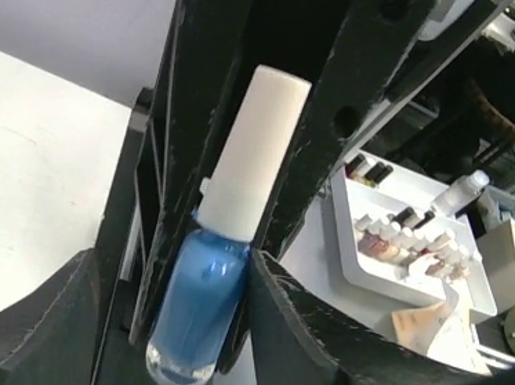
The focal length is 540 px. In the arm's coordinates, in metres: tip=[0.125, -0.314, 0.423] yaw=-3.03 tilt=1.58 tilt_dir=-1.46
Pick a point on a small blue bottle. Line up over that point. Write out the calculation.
Small blue bottle: at (189, 322)
Spot straight below the gripper: (172, 261)
Error right in the image ≈ 0.007 m
Error up in the image ≈ -0.014 m
Image right, in the arm's axes = (cos(yaw), sin(yaw)) = (cos(-3.03), sin(-3.03)) = (-0.994, -0.111)
Image up, in the arm's axes = (-sin(yaw), cos(yaw)) = (0.111, -0.994)
Move = error right × image right + error up × image up = 0.007 × (-0.994, -0.111) + (-0.014) × (0.111, -0.994) = (-0.009, 0.013) m
New position = tip + move = (0.125, -0.314) + (-0.009, 0.013) = (0.116, -0.301) m
Distance to move = √((-0.009)² + 0.013²) = 0.016 m
Lined up already (within 0.02 m)? 0.016 < 0.02, so yes
